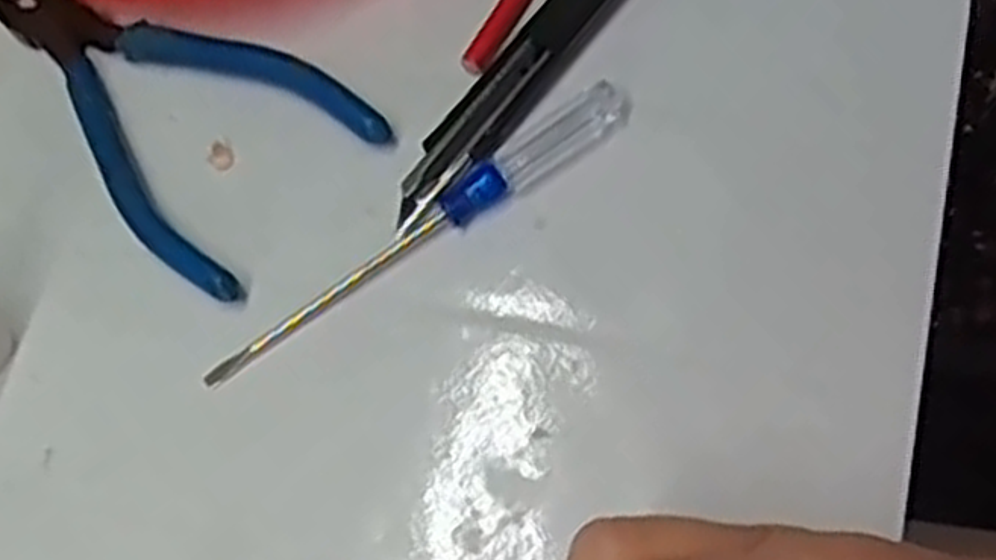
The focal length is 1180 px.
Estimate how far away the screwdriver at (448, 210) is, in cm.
29.6
